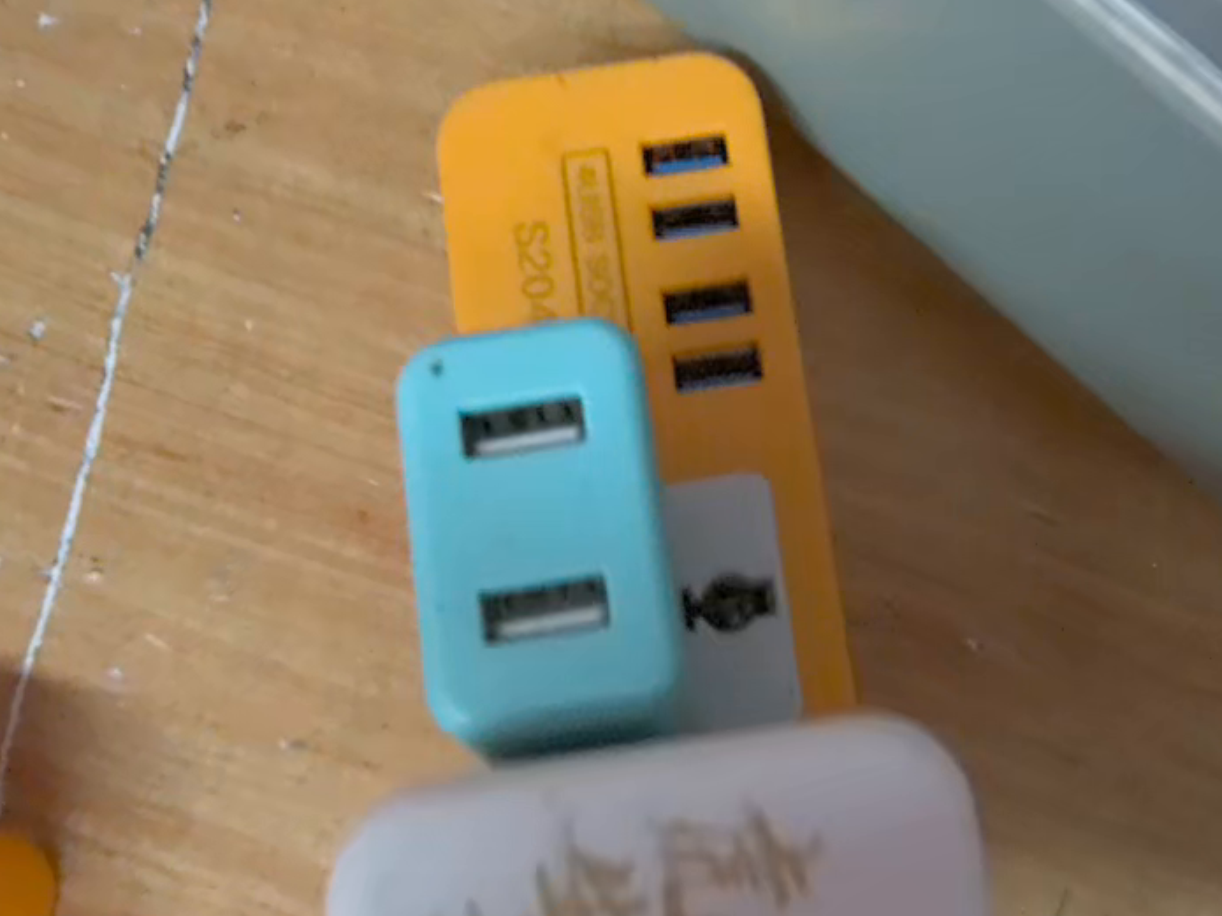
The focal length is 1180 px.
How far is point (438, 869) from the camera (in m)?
0.100
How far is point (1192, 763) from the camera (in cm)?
19.5
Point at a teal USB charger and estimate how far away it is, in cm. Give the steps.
Pixel: (549, 614)
Edges: (412, 555), (661, 522)
Size in the image = sqrt((661 - 412)^2 + (555 - 522)^2) = 251 px
Physical size ≈ 2.5 cm
Depth = focal length * physical size / size in the image = 1180 * 2.5 / 251 = 11.8 cm
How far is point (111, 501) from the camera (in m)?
0.197
